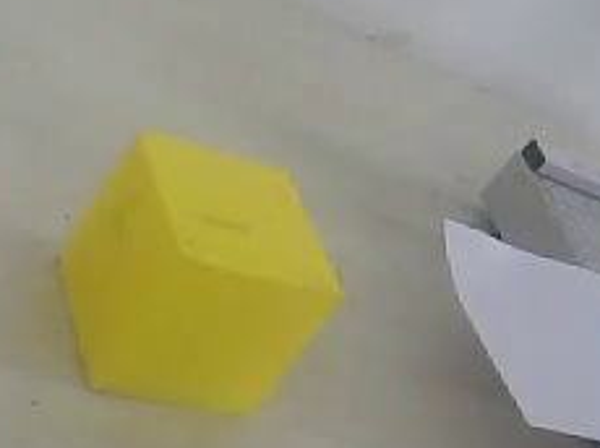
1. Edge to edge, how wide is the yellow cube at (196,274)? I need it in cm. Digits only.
8.8
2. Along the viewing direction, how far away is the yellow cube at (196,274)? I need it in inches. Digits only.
14.4
